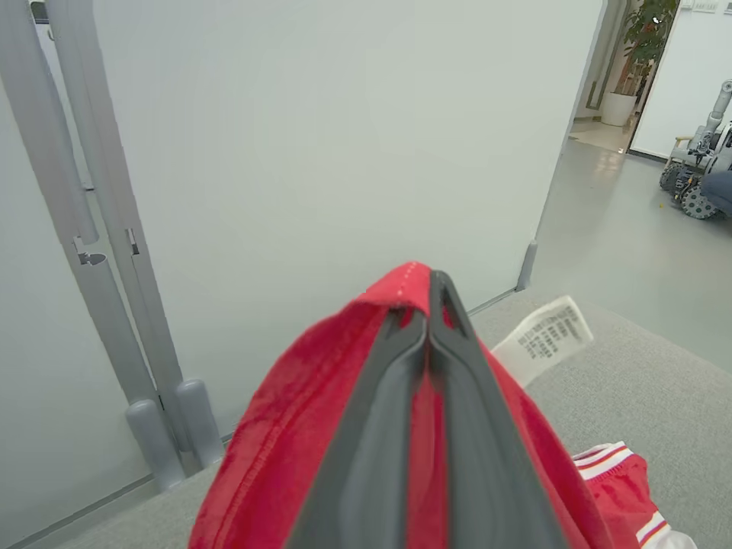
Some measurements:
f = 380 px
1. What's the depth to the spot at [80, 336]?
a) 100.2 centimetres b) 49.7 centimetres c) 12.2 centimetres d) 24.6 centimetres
b
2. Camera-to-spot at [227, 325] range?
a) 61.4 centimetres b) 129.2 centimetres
a
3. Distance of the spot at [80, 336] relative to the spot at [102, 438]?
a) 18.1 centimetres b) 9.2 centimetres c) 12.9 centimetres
a
